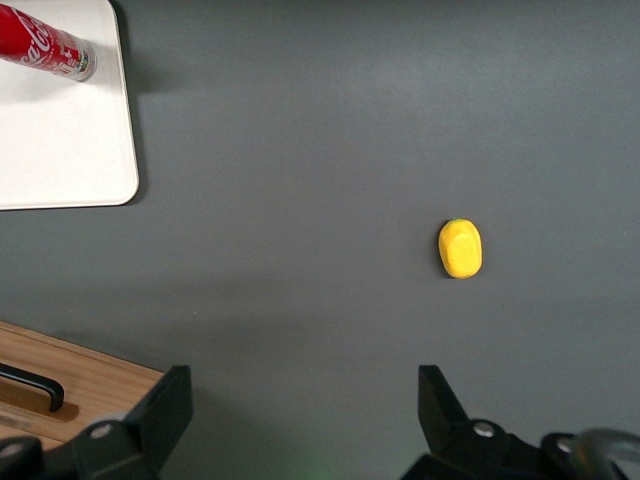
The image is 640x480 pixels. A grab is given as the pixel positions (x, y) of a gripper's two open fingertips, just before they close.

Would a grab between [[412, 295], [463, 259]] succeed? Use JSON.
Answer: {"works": false, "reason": "finger_hits_object"}

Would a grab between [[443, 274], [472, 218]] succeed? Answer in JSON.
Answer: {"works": true}

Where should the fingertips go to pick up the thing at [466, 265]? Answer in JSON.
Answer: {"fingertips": [[430, 249], [483, 243]]}

